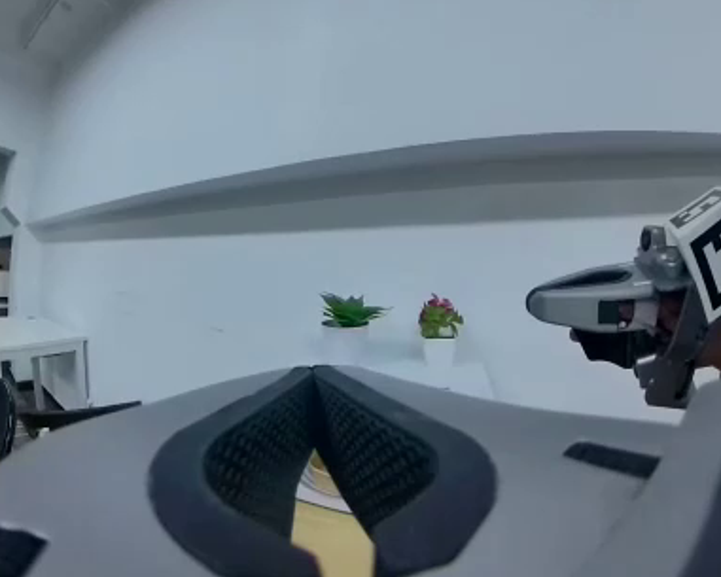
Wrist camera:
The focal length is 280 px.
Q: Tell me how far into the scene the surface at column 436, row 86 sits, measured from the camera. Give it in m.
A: Roughly 0.558 m.
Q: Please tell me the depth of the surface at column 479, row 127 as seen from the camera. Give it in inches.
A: 21.4 in from the camera.
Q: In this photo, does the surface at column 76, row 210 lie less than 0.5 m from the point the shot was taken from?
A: no
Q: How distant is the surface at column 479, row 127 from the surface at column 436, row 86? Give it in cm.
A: Looks like 14.6 cm.
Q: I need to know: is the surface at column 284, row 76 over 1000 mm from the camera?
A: no
